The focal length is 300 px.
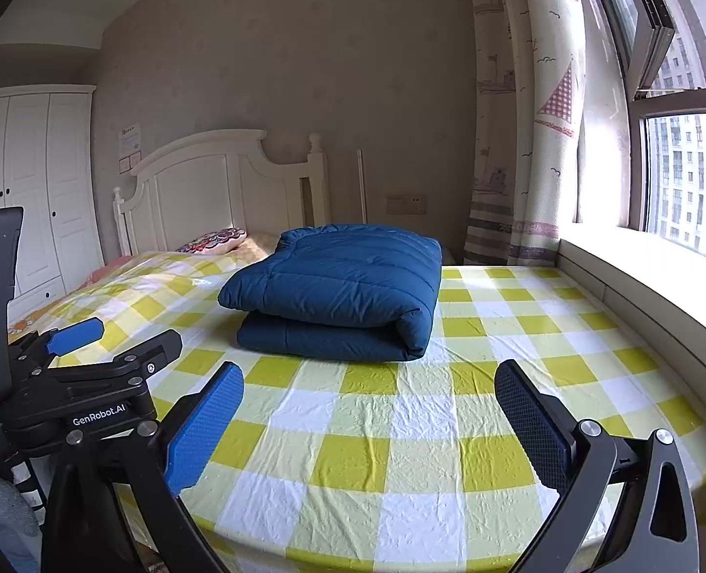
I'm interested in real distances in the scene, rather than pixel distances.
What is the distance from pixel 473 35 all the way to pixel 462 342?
1342 millimetres

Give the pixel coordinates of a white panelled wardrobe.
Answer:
(34, 176)

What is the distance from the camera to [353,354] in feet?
1.10

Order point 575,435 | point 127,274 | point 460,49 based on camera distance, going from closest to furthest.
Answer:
point 575,435 < point 127,274 < point 460,49

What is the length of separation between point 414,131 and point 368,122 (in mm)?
201

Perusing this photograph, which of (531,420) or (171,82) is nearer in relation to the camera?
(531,420)

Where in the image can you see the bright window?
[702,171]

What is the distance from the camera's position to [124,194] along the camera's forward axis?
1.59 m

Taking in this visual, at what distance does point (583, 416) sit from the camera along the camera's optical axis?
20.4 centimetres

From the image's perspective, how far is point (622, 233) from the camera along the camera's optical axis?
58.5cm

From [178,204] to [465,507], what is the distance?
1795 mm

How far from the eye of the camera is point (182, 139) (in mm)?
1313

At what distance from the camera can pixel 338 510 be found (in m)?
0.17

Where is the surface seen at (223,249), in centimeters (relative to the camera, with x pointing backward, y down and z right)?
(-117.8, -15.0, -54.4)

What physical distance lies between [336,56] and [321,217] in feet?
2.55

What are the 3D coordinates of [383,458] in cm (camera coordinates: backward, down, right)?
(-21.8, 14.0, 2.3)

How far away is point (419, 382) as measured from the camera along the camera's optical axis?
0.30 m

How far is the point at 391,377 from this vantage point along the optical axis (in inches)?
12.50
